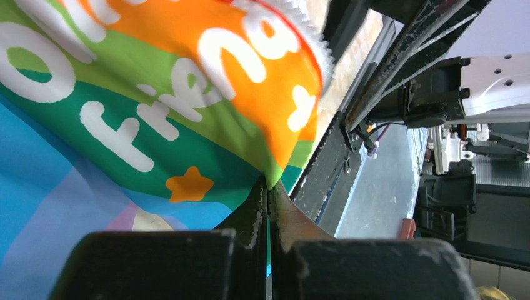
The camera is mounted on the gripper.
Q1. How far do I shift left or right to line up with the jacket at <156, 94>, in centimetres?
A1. Left by 4.2 cm.

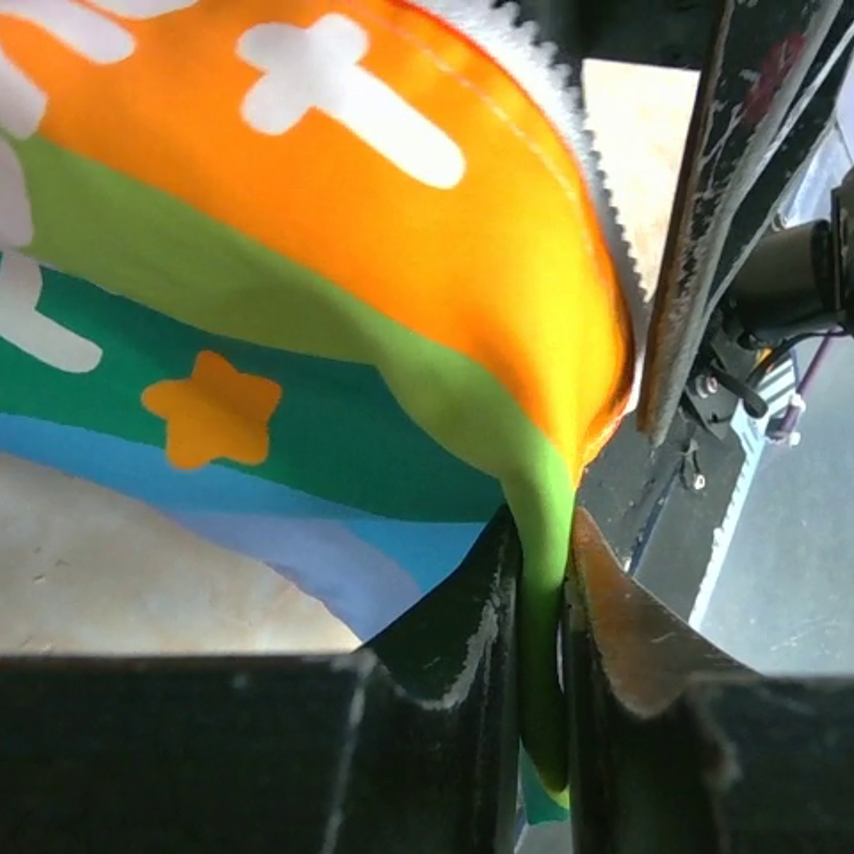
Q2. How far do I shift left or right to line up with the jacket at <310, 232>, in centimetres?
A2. Left by 2.8 cm.

